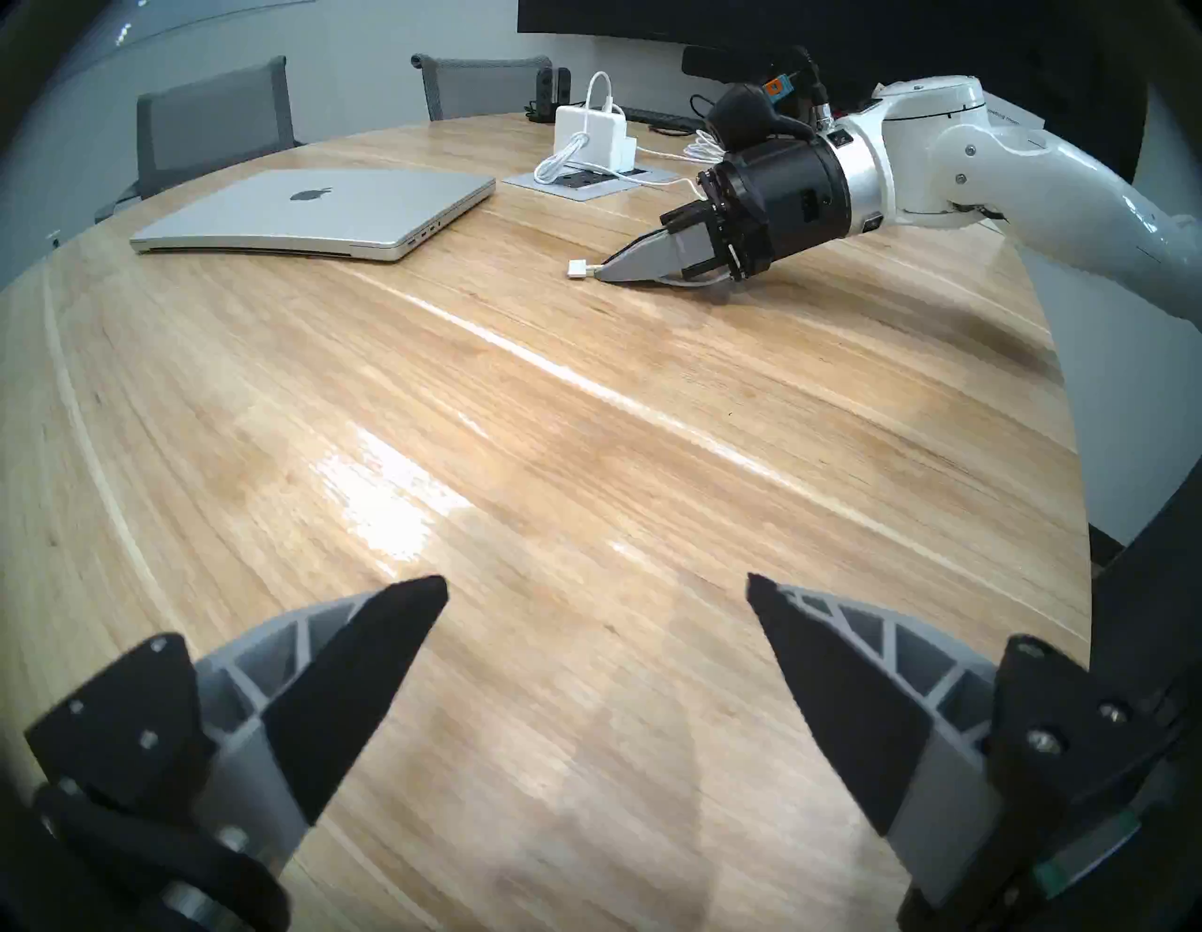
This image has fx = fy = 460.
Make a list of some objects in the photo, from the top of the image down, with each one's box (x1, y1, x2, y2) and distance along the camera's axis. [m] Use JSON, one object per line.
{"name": "gray mesh chair", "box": [411, 54, 552, 121], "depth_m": 0.964}
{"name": "white charging cable", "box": [533, 71, 705, 200], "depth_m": 0.491}
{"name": "white power adapter", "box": [554, 105, 637, 172], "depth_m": 0.540}
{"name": "white charging cable", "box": [638, 130, 726, 165], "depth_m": 0.784}
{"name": "silver laptop", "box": [130, 169, 495, 261], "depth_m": 0.354}

